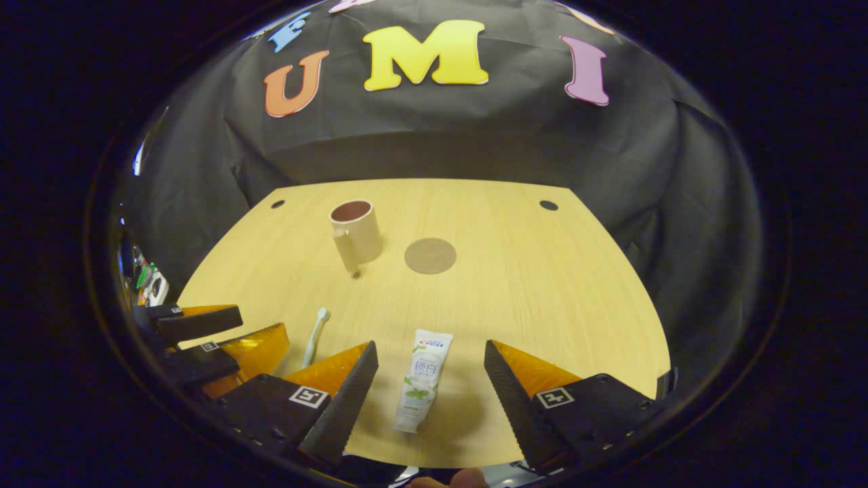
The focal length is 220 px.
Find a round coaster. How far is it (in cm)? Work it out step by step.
Location: (429, 255)
Opposite edges: (405, 256), (456, 256)
Size in pixels = 456 - 405 = 51 px
Actual size ~ 9.0 cm
Distance from the camera = focal length * actual size / size in pixels = 220 * 9.0 / 51 = 38.8 cm
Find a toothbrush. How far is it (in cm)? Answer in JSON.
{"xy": [323, 314], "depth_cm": 27.6}
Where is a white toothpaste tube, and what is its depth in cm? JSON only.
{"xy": [432, 343], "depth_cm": 24.6}
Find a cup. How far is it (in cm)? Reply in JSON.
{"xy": [354, 253], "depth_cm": 32.1}
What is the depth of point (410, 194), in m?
0.56
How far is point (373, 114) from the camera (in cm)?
48.4
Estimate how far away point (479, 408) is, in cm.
18.1
